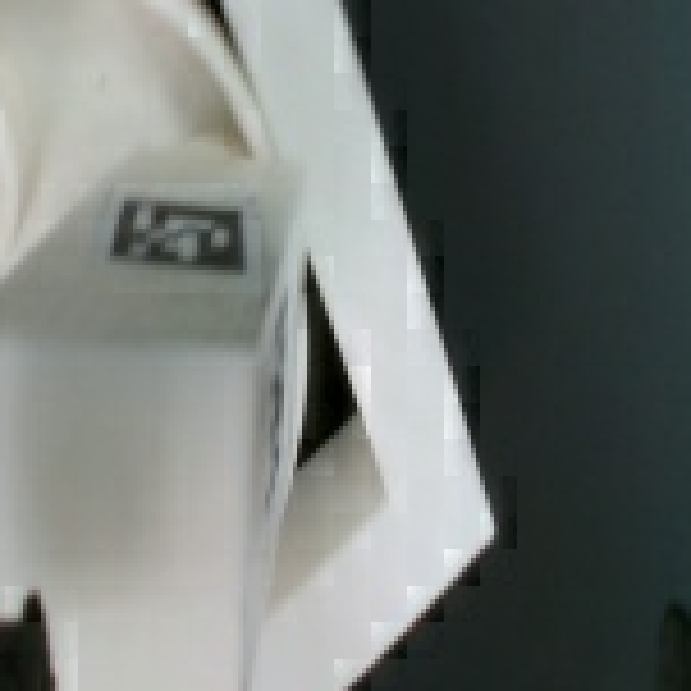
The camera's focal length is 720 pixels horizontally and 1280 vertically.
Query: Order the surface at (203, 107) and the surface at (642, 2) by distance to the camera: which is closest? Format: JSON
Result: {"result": "surface at (203, 107)"}
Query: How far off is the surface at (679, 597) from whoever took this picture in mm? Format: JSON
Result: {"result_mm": 227}
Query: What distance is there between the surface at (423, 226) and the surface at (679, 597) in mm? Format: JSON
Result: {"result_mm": 108}
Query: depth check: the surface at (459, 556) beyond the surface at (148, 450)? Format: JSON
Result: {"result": true}
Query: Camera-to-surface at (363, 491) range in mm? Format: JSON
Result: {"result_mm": 172}
